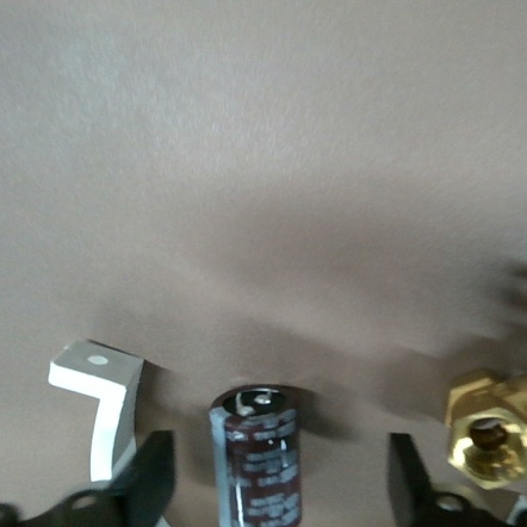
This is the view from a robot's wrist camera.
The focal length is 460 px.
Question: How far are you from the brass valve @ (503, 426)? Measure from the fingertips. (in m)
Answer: 0.077 meters

